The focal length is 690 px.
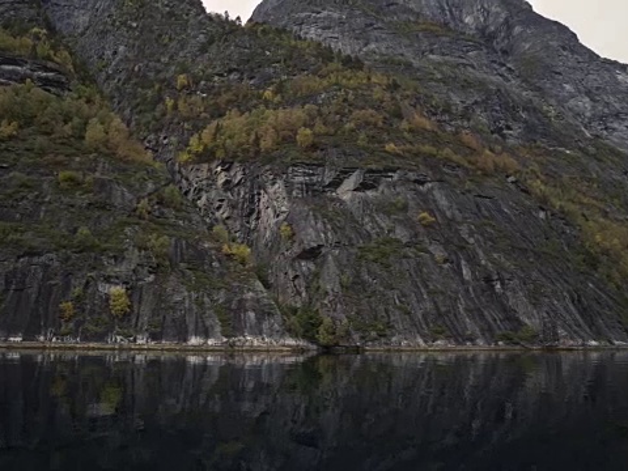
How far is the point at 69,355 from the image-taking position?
61.0 metres

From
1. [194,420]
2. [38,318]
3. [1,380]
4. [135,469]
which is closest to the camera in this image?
[135,469]

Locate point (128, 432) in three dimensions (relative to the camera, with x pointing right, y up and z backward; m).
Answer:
(-6.92, -7.36, -25.70)

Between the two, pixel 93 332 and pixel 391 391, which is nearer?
pixel 391 391

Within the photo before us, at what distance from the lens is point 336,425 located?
29.9m

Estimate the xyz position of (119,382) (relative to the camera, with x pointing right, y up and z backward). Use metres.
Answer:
(-11.51, -8.72, -40.69)

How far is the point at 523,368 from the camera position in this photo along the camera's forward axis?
205ft

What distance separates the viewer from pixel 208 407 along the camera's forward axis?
33.0m

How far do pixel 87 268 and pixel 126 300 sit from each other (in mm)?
6101

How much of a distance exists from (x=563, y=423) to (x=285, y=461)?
15754 mm

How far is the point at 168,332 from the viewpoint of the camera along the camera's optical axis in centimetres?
7239

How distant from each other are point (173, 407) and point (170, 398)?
10.1 ft

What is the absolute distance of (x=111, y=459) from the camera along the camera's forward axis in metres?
21.4

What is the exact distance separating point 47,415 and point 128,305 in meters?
45.7

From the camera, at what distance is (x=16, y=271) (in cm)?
7154

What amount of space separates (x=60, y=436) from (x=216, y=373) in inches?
1002

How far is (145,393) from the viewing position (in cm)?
3675

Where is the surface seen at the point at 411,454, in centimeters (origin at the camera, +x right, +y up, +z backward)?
(345, -777, -2471)

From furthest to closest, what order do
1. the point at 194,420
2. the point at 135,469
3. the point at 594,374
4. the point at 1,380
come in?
the point at 594,374 → the point at 1,380 → the point at 194,420 → the point at 135,469

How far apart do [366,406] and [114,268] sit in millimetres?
47591

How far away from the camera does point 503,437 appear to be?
93.3ft

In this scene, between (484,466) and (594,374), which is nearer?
(484,466)

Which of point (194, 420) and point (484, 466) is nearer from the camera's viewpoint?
point (484, 466)
